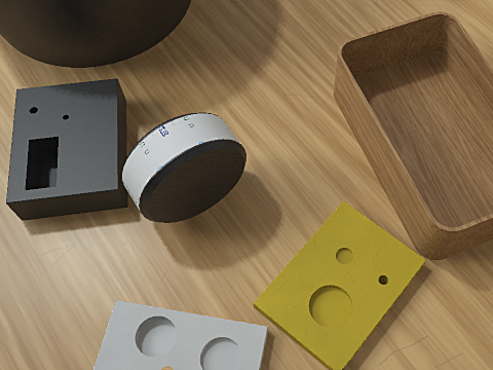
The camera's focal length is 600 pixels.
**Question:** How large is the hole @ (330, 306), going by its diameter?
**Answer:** 31 mm

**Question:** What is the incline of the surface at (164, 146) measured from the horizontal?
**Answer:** 13 deg

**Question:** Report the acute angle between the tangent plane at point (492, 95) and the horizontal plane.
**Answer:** 90 deg

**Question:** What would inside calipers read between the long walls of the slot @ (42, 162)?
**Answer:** 22 mm

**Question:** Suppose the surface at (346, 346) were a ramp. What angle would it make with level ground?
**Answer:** 0 deg

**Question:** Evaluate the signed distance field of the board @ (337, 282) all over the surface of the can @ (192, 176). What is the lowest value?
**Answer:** 69 mm

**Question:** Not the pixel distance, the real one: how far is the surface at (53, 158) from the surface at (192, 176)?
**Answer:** 143 mm

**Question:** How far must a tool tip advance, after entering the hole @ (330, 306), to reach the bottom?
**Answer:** 5 mm

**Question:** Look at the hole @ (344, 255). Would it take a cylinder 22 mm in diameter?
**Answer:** no

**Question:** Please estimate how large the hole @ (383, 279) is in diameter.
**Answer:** 7 mm

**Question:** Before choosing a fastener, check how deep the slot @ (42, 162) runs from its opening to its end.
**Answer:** 27 mm

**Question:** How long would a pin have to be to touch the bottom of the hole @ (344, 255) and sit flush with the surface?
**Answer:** 3 mm

